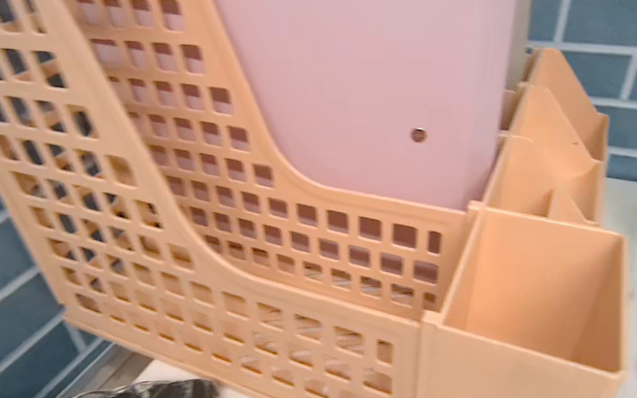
Q: camera to the surface at 99,15 distance pls
[mm]
A: 296 mm
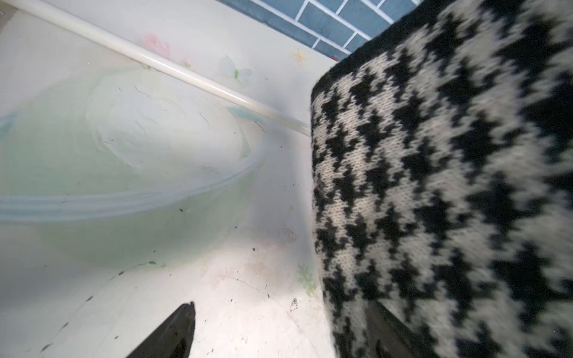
Q: camera to the surface at 454,336 distance pls
[mm]
A: 86 mm
